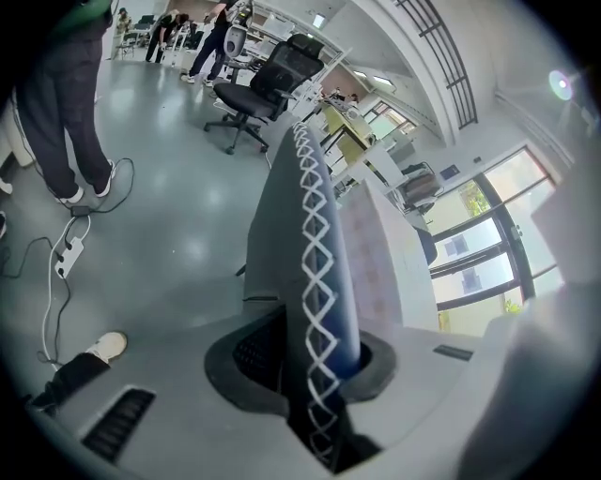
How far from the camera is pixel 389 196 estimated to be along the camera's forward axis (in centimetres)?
263.4

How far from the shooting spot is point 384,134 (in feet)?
12.889

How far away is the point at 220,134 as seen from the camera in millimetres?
1089

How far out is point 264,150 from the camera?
1.323 metres

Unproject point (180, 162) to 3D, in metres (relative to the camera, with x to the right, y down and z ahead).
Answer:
(-0.880, -0.575, 0.787)

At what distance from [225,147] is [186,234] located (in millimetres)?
910

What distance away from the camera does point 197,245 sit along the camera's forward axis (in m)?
0.701

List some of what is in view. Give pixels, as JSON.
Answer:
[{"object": "backrest", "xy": [314, 234]}]

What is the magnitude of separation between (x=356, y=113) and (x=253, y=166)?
123.2 centimetres

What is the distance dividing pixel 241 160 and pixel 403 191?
11.825 feet

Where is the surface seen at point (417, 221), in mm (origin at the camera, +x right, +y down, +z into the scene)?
(2716, -426, 2719)

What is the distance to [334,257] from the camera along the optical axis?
7.7 cm

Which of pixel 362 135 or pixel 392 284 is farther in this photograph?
pixel 362 135

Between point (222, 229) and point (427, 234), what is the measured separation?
5.749ft

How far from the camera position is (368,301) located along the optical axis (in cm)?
31.4

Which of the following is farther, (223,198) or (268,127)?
(268,127)

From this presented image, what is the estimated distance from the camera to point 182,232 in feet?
2.207

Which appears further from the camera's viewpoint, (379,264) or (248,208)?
(248,208)
